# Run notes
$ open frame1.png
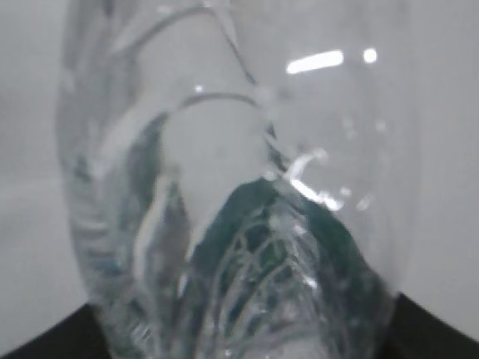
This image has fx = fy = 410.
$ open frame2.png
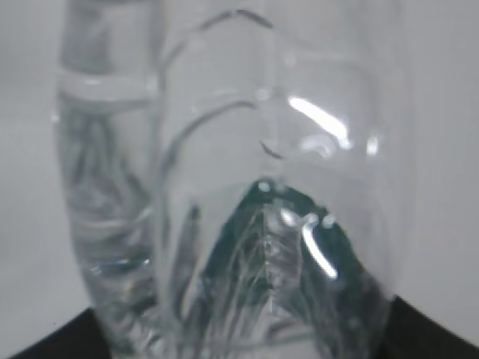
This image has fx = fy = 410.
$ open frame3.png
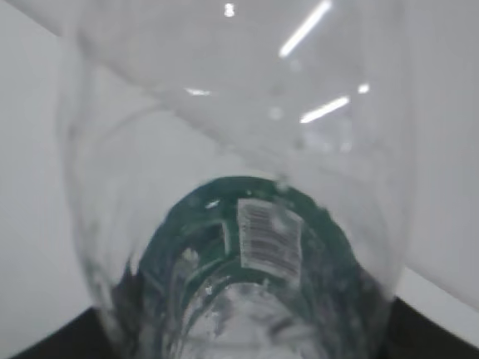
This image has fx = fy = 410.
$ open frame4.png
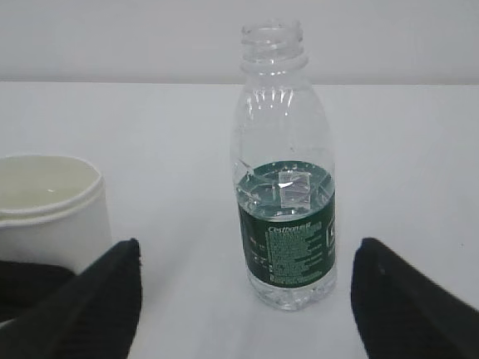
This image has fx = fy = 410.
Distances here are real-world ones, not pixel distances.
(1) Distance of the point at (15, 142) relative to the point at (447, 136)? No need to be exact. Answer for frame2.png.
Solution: Estimated: 0.32 m.
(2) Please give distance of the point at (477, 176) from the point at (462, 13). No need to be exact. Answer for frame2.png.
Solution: They're about 0.14 m apart.
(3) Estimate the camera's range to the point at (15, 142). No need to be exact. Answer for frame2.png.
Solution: 0.19 m from the camera.
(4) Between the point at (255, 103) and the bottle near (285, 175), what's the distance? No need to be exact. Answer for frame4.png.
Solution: ~0.04 m
